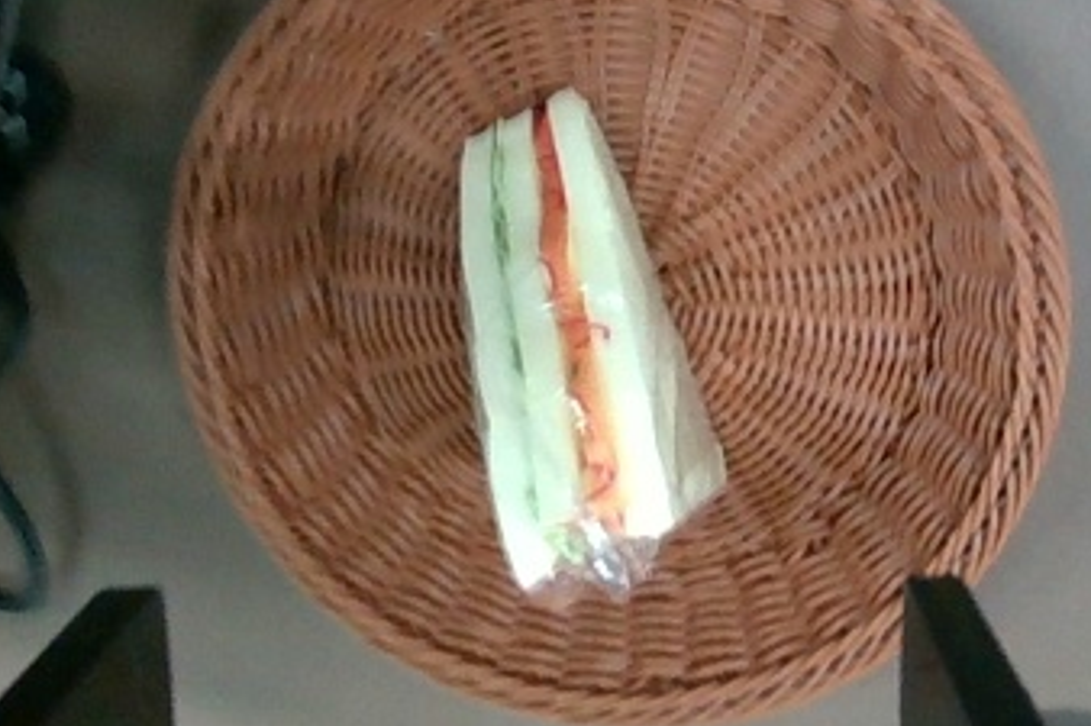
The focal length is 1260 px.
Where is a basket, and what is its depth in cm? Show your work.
Location: (860, 366)
Edge pixels: (172, 295), (1070, 295)
Span in the image = 1070 − 172 = 898 px
Real span ≈ 28.9 cm
Depth = focal length × real span ÷ span in the image = 1260 × 28.9 ÷ 898 = 40.6 cm
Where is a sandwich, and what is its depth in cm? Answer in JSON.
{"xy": [569, 353], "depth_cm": 36.2}
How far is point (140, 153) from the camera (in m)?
0.459
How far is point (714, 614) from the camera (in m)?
0.447
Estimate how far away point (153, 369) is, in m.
0.480
